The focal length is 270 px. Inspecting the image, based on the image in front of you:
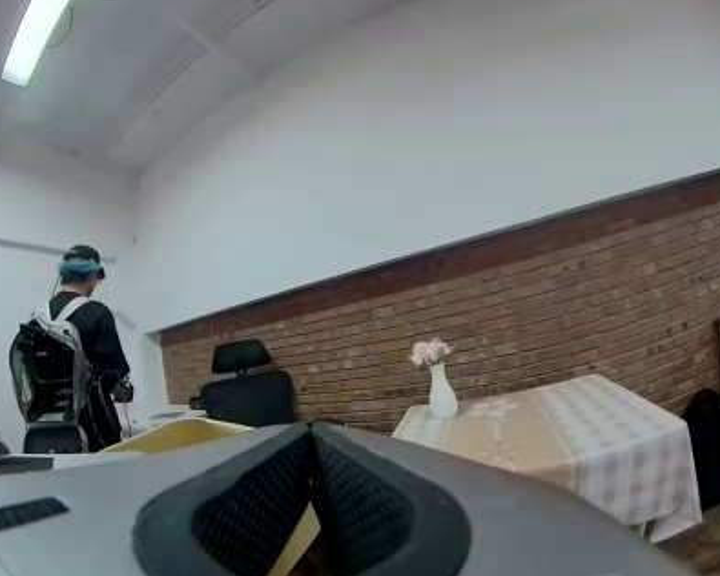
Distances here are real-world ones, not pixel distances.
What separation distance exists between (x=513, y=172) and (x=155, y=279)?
2660 mm

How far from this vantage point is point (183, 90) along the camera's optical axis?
1.640 metres

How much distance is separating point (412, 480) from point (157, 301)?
2.579 m

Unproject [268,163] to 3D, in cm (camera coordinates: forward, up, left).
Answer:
(164.4, 82.6, 57.7)

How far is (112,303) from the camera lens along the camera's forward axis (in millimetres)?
1899

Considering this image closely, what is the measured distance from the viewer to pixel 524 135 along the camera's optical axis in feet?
3.777

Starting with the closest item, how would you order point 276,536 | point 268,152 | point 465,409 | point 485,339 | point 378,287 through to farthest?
point 276,536 < point 465,409 < point 485,339 < point 378,287 < point 268,152

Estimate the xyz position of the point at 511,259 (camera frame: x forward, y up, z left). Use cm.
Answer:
(128.0, 13.4, -73.0)

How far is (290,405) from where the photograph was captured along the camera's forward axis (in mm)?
1507

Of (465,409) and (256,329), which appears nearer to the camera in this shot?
(465,409)

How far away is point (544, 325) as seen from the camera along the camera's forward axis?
1201 millimetres

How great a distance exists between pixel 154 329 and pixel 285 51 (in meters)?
2.502

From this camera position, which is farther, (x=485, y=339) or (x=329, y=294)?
(x=329, y=294)

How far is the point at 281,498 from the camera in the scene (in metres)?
0.079

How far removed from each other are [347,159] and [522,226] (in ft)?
3.165

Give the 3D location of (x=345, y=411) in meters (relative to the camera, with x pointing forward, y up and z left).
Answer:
(1.485, -0.696, 0.068)

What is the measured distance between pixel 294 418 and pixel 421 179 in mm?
1468

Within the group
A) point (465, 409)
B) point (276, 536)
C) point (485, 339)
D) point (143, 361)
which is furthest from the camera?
point (143, 361)

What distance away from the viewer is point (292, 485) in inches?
3.40

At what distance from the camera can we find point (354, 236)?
1403mm

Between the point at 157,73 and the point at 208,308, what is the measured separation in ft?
6.214

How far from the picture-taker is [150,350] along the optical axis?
6.810 feet

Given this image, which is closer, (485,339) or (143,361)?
(485,339)
